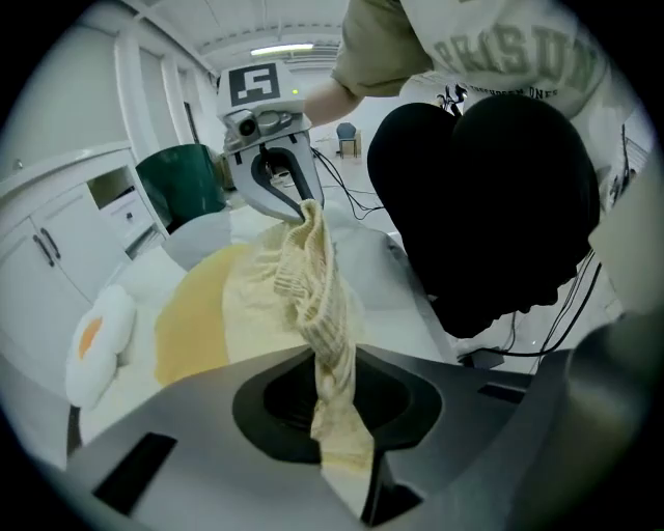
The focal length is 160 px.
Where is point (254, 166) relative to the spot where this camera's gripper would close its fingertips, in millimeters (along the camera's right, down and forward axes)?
(-88, -163, 30)

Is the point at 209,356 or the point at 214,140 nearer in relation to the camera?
the point at 209,356

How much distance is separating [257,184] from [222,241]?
1.291ft

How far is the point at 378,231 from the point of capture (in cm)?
32.4

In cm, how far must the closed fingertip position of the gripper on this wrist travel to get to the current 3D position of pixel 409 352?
10.8

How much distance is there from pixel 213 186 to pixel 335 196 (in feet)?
3.70

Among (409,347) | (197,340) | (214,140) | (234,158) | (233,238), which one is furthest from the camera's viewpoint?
(214,140)

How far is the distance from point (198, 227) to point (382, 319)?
62.7 cm

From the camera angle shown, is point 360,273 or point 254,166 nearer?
point 254,166

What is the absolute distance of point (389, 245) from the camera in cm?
30.0

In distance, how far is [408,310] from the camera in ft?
0.67

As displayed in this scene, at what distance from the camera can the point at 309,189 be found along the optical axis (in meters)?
0.15

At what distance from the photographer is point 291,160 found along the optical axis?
0.494ft

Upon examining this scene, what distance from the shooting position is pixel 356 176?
5.684ft

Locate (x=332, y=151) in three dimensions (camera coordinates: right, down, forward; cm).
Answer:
(5.6, -298.5, 345.4)

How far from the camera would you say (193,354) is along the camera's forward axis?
0.579 ft

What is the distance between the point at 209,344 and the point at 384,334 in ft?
0.83

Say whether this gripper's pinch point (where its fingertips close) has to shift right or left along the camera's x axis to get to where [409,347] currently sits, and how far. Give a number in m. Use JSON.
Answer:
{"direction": "right", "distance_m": 0.086}

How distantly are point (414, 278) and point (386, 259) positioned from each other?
5.9cm

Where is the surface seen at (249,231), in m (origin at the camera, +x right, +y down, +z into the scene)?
(-0.231, -0.107, 0.416)

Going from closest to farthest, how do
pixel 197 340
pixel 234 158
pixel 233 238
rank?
pixel 234 158 → pixel 197 340 → pixel 233 238

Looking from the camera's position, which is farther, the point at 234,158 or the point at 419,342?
the point at 419,342

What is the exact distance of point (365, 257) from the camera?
27.6 cm

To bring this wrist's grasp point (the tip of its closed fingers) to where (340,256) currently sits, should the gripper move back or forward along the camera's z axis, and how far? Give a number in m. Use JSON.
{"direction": "forward", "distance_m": 0.172}

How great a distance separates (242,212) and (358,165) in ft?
8.34

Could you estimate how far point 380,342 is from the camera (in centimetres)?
17.3

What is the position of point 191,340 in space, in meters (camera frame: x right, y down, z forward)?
(-0.226, 0.117, 0.193)
